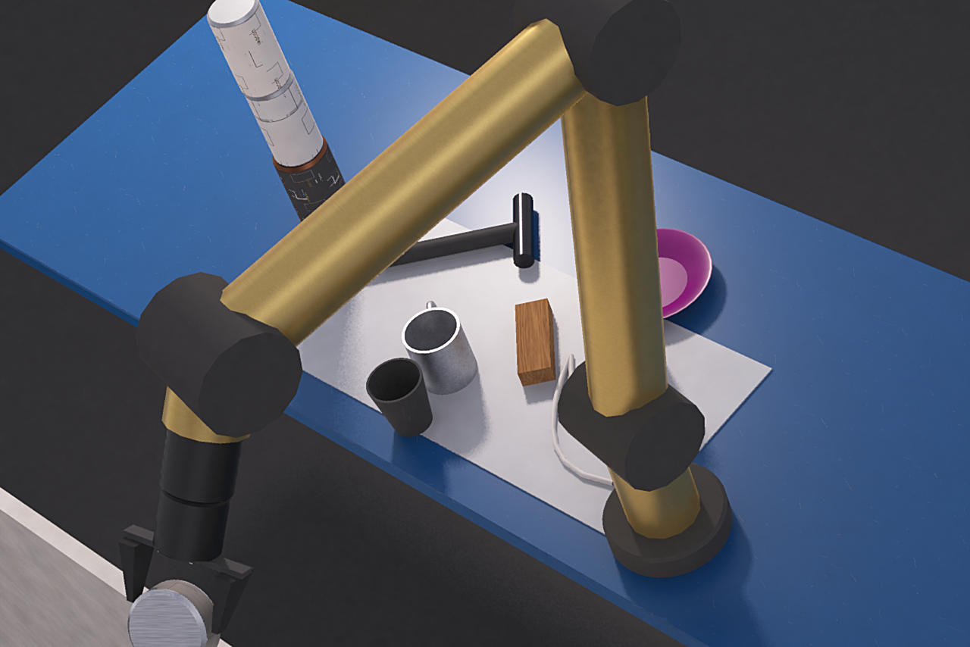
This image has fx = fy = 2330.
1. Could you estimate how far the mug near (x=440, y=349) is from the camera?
276 cm
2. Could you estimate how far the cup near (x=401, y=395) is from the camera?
280 cm
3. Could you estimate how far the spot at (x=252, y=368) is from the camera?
207 cm
